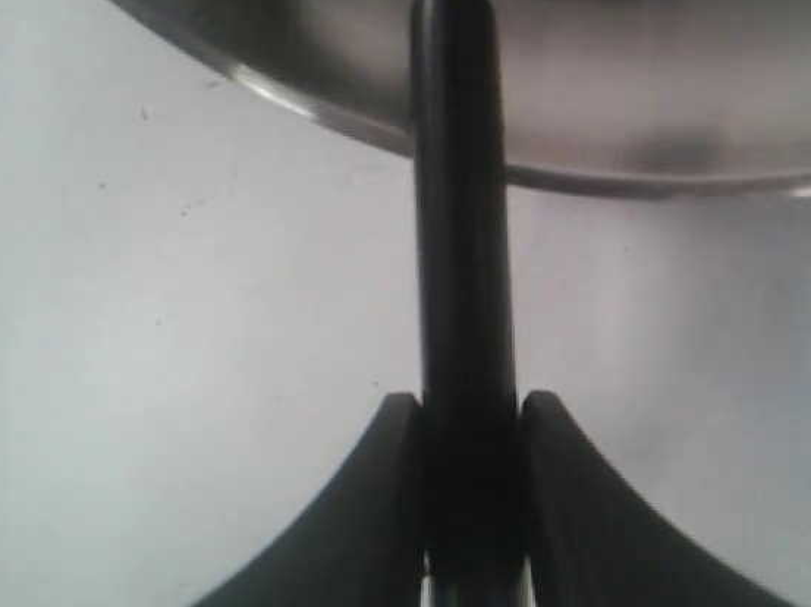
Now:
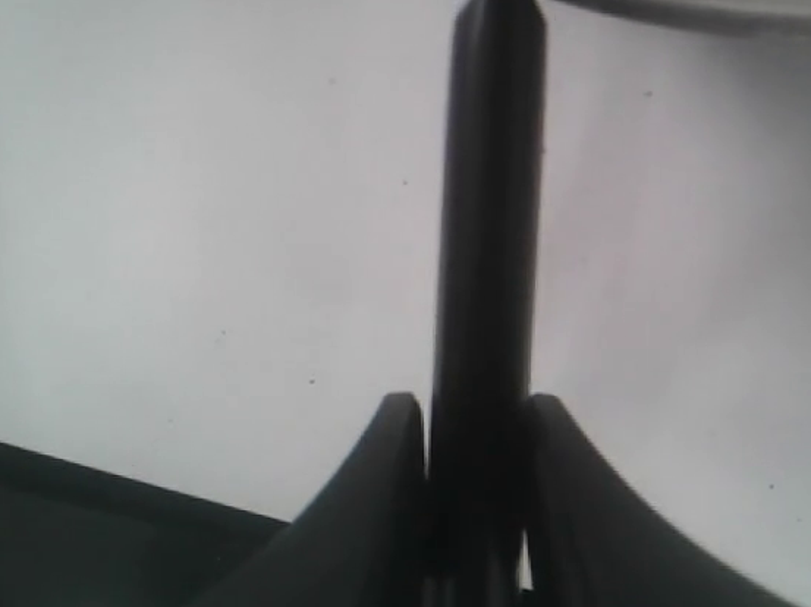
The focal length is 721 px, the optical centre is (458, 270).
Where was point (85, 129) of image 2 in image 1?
[58, 410]
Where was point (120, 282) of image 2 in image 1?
[80, 530]
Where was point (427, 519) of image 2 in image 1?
on the gripper
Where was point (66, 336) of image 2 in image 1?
[30, 574]
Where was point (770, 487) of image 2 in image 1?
out of view
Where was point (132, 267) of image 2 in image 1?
[91, 519]
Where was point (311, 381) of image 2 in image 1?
out of view
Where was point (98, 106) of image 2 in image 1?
[70, 393]
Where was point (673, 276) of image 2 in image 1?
hidden
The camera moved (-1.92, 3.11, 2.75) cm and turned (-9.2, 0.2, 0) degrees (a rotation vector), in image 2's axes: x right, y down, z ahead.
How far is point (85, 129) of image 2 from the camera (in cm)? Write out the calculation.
Match in image 1: (58, 410)
Lens distortion: small
Without the rotation = (58, 410) rotated by (9.2, -0.2, 0) degrees = (62, 293)
Shift in y = 293 - 129 = 164 px
Pixels from centre = 293 - 270 = 23 px
Depth = (focal length * move down - pixels from centre * move ahead) / shift = (721 * 3.11 - 23 * 2.75) / 164 = (2242.31 - 63.25) / 164 = 2179.06 / 164 = 13.3 cm
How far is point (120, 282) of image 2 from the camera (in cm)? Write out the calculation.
Match in image 1: (80, 530)
Lens distortion: small
Without the rotation = (80, 530) rotated by (9.2, -0.2, 0) degrees = (93, 406)
Shift in y = 406 - 282 = 124 px
Pixels from centre = 406 - 270 = 136 px
Depth = (focal length * move down - pixels from centre * move ahead) / shift = (721 * 3.11 - 136 * 2.75) / 124 = (2242.31 - 374) / 124 = 1868.31 / 124 = 15.1 cm
